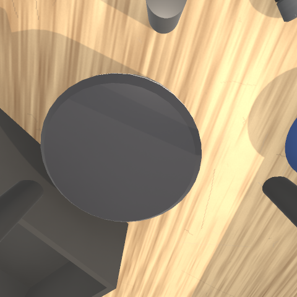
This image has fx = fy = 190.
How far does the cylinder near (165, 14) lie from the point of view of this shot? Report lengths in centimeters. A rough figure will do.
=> Around 8 cm
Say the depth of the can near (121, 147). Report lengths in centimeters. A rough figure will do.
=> Around 9 cm
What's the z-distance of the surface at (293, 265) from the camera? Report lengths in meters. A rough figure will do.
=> Around 0.17 m
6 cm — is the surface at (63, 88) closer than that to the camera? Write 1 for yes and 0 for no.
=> 0
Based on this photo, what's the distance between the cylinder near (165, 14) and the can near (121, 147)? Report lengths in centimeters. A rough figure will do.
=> Around 6 cm
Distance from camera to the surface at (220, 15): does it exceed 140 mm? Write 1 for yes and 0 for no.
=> 0
